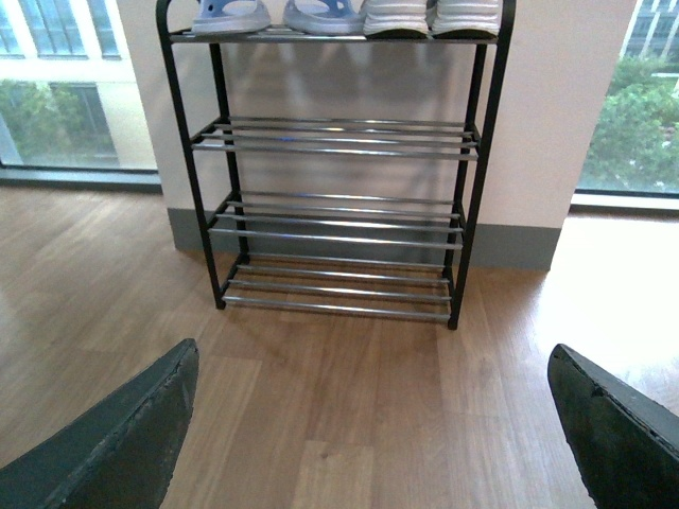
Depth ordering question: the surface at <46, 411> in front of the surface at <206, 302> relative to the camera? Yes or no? Yes
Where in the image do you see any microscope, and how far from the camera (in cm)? No microscope in view, so I can't say.
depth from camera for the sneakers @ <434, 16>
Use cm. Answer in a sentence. The camera is separated from the sneakers @ <434, 16> by 55.7 centimeters.
